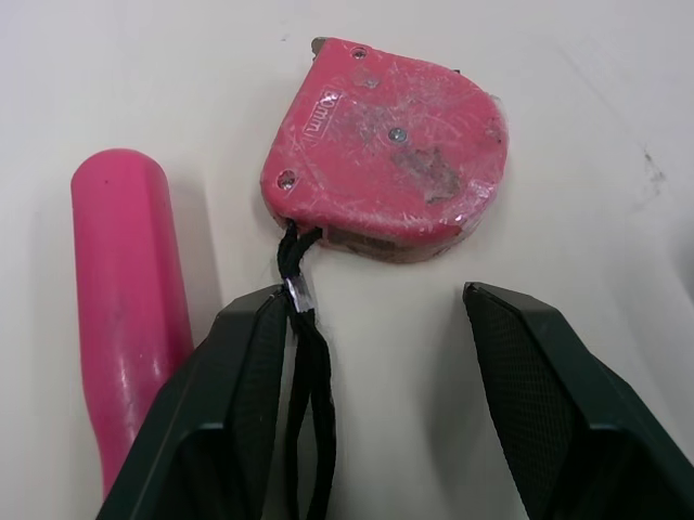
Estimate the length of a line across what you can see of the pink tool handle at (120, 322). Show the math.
Physical span ≈ 2.2 cm
Edges: (79, 326), (188, 316)
Apparent span = √((188 − 79)² + (326 − 316)²) = 109 px
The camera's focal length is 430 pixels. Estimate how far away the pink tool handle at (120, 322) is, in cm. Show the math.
Distance from the camera = focal length × physical span / apparent span = 430 × 2.2 / 109 = 8.7 cm
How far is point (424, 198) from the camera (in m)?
0.096
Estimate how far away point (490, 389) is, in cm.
8.8
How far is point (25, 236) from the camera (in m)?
0.113
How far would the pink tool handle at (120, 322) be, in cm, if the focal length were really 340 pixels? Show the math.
Distance from the camera = focal length × physical span / apparent span = 340 × 2.2 / 109 = 6.9 cm
